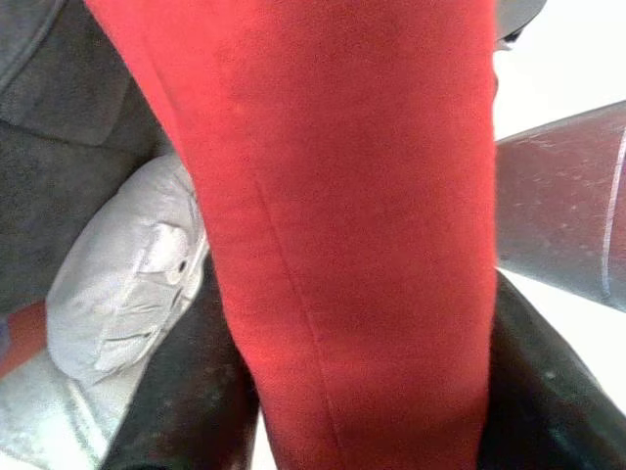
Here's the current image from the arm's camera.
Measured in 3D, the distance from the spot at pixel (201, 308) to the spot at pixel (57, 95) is 365mm.
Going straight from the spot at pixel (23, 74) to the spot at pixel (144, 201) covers 219mm.
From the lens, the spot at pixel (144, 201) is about 515mm away.
